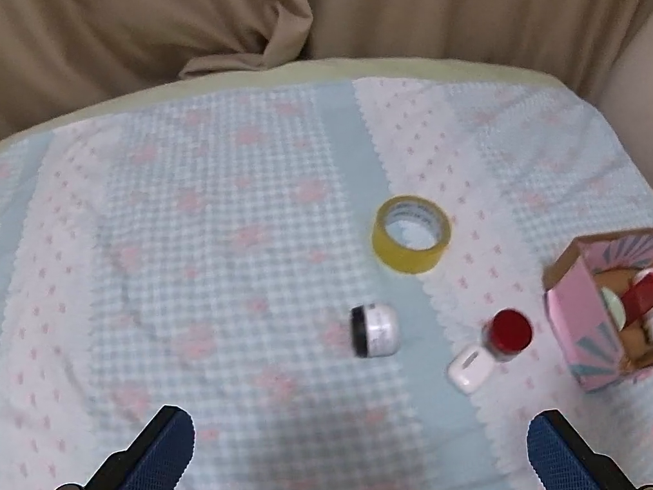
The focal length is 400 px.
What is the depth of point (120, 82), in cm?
71.1
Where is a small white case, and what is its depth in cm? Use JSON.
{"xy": [470, 367], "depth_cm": 44.3}
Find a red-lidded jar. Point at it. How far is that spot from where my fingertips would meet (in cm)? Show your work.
Where the fingertips would meet: at (361, 406), depth: about 13.1 cm
Red-lidded jar: at (508, 334), depth: about 43.8 cm
Forward = object depth - fingertip depth = 43.8 - 13.1 = 30.7 cm
Right of the fingertips: about 16.9 cm
Down from the fingertips: about 0.2 cm
Distance = sqrt(forward^2 + right^2 + down^2) = sqrt(30.7^2 + 16.9^2 + 0.2^2) = 35.0 cm
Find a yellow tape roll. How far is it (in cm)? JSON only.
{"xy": [412, 235], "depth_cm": 53.4}
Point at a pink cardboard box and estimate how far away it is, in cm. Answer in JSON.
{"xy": [582, 317], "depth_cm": 43.3}
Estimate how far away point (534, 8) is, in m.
0.759
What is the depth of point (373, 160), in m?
0.595
